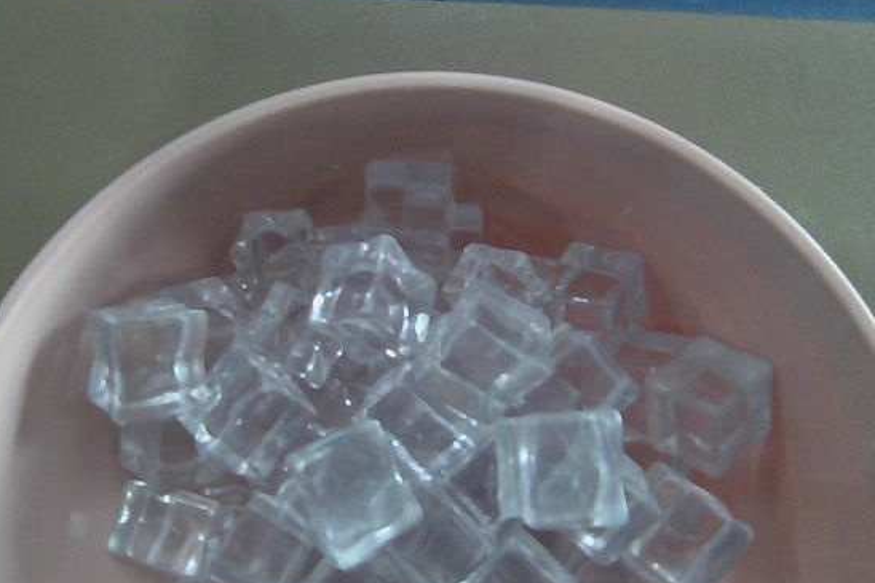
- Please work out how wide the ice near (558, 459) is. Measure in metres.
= 0.025
